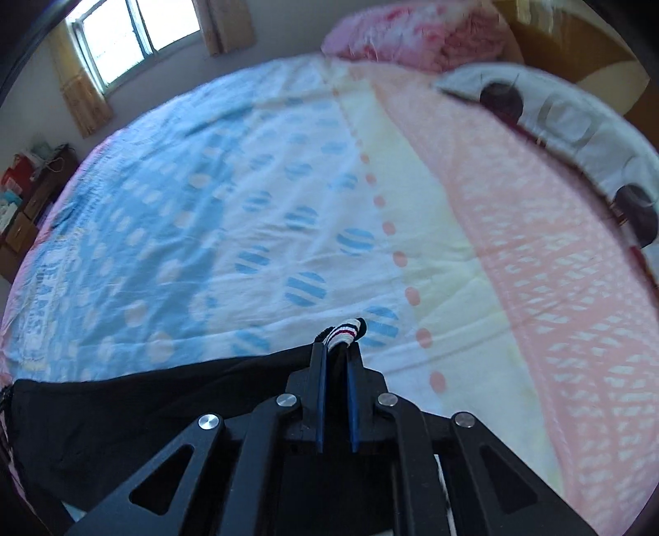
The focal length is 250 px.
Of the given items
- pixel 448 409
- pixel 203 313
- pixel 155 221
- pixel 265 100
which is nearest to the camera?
pixel 448 409

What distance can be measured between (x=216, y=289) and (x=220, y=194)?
12.4cm

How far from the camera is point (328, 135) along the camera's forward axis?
0.285 m

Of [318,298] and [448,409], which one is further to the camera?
[318,298]

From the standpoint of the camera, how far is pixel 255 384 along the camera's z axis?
0.467 ft

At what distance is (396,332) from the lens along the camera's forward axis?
0.161 meters

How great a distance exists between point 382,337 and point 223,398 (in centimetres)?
11.3

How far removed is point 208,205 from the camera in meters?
0.250

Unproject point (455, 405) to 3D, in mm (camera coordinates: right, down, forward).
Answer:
(76, 74, 128)

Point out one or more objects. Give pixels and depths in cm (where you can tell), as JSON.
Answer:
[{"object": "window", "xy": [136, 38]}, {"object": "bed sheet", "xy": [255, 214], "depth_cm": 23.2}]

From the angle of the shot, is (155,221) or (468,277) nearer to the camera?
(468,277)

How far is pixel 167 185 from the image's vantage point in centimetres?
29.2

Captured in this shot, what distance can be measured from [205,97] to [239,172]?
0.602m

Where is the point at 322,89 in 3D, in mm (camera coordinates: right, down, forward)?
(-17, -373, 382)

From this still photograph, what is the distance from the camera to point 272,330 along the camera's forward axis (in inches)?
6.85

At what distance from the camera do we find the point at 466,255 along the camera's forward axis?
0.182m

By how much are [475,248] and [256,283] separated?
18.0 centimetres

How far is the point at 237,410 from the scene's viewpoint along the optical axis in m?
0.140
